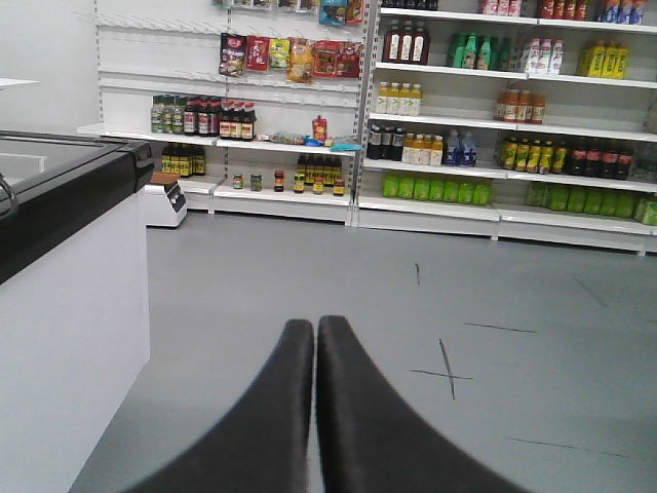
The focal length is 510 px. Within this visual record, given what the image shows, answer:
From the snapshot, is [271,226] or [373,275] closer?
[373,275]

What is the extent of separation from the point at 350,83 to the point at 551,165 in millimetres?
1420

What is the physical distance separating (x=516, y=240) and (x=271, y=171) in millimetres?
1721

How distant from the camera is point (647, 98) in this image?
10.882 feet

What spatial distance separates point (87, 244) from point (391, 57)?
2627 millimetres

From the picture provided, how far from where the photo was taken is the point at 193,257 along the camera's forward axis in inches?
104.12

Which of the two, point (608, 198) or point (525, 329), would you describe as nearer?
point (525, 329)

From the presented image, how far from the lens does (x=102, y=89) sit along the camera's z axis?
3595 millimetres

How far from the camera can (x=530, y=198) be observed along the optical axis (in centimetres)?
350.9

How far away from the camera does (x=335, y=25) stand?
3.328 m

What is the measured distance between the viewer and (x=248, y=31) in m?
3.387

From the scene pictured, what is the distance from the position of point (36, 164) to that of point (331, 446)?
1.086 metres

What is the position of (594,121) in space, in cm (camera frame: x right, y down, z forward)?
(185.4, -69.4, 339.6)

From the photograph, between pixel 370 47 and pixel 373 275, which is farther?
pixel 370 47

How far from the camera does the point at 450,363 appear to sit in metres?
1.875

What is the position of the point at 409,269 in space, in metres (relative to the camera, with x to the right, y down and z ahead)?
(0.495, 0.232, 2.687)

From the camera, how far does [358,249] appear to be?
9.577ft

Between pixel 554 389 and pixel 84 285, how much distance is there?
5.232 feet

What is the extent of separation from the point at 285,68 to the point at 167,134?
90.5 cm

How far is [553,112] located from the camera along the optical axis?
339.6cm

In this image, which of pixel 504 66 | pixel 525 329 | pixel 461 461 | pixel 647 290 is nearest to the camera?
pixel 461 461

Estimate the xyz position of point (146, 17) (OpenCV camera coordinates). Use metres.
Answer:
(-1.127, -1.386, 3.402)

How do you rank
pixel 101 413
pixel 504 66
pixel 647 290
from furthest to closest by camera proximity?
pixel 504 66, pixel 647 290, pixel 101 413
